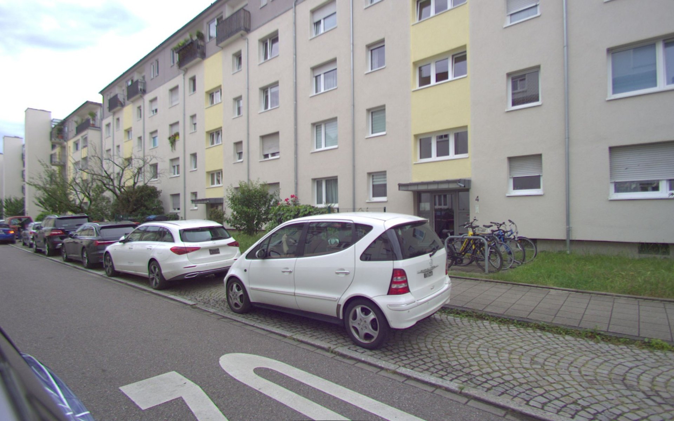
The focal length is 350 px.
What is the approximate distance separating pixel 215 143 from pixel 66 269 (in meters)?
14.1

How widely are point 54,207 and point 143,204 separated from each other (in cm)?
2211

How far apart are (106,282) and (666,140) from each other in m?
14.8

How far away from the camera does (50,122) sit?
49.7m

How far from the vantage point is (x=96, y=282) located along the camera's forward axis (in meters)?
8.90

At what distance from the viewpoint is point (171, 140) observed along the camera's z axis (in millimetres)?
27409

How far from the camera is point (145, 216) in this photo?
26.1 metres

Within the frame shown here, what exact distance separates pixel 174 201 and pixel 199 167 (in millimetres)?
5005

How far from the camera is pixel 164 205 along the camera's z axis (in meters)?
28.6

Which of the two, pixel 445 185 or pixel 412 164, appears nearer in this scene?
pixel 445 185

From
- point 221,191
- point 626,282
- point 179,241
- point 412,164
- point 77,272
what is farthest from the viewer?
point 221,191

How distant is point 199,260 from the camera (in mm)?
7453

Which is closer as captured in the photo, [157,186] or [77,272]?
[77,272]

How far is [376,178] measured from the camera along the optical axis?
50.0 ft

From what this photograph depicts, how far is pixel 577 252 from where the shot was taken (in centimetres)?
1024

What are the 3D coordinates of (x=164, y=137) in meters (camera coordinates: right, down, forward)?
(-13.68, -5.73, 28.63)

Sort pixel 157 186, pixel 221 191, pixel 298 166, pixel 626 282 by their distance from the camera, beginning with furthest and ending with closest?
pixel 157 186, pixel 221 191, pixel 298 166, pixel 626 282

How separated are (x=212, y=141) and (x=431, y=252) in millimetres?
23119

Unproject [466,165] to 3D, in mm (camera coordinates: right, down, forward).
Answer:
(4750, -1490, 12346)

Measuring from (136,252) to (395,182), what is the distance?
960 centimetres

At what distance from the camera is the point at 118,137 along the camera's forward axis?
35809 millimetres

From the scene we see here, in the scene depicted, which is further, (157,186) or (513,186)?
(157,186)

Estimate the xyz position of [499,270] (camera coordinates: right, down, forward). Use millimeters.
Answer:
(3623, 1282, 7585)
